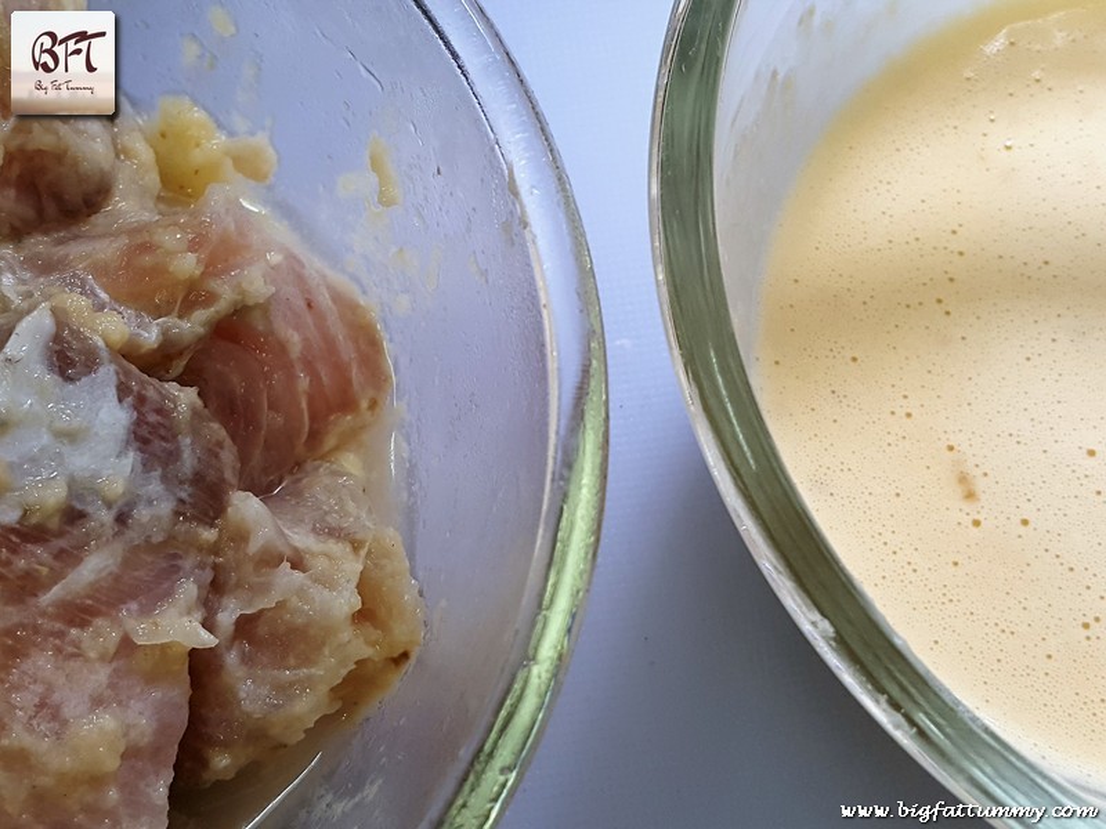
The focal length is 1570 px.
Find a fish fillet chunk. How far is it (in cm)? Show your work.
Location: (296, 619)
Edge pixels: (210, 782), (362, 481)
Apparent size = sqrt((362 - 210)^2 + (782 - 481)^2) = 337 px
Actual size ≈ 5.5 cm
Distance = focal length * actual size / apparent size = 1570 * 5.5 / 337 = 25.6 cm
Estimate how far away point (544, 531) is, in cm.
24.2
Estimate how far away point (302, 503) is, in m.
0.273
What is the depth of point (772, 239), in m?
0.300
